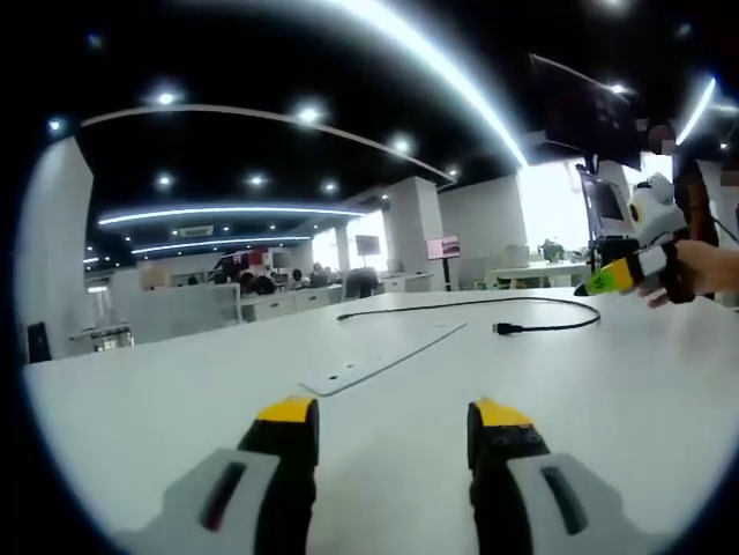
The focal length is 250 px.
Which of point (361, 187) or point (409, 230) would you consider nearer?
point (409, 230)

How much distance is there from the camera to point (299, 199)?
483.8 cm

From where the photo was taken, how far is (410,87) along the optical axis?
2.040 metres

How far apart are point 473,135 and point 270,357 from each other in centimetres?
399.3

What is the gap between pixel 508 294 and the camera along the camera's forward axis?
69.5 centimetres

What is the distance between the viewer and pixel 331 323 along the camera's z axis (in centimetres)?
58.7

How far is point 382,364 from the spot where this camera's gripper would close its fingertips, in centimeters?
16.6

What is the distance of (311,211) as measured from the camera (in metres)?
4.919

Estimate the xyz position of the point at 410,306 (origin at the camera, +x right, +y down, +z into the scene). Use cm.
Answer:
(6.2, 6.3, 69.6)

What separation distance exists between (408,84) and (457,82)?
680 mm

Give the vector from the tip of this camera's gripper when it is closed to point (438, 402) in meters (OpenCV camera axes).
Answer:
(0.044, 0.049, 0.061)

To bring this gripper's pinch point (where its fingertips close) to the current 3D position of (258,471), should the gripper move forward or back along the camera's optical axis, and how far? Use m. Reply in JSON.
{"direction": "back", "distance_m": 0.069}

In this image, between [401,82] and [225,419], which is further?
[401,82]

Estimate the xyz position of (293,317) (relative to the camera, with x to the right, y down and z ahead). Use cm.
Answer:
(-30.1, 10.3, 72.7)

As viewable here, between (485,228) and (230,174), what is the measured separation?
4.953m

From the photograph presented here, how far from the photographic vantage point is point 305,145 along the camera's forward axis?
2.981 m

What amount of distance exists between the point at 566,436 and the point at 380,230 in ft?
20.918

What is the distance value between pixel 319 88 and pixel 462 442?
9.463 feet

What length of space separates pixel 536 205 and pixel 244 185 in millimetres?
5389

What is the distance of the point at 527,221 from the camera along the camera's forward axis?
396.1cm

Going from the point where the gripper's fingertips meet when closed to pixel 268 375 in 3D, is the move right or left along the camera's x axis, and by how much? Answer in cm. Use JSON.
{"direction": "left", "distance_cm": 15.3}

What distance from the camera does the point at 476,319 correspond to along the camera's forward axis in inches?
17.47

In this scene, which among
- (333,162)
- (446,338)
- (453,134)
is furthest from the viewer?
(333,162)

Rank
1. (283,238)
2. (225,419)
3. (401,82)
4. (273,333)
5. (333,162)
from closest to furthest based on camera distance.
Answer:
(225,419) → (273,333) → (401,82) → (333,162) → (283,238)

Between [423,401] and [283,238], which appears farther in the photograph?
[283,238]

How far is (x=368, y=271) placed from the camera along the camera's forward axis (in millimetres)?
2423

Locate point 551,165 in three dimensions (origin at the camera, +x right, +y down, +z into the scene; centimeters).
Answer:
(293.0, -214.4, 328.1)
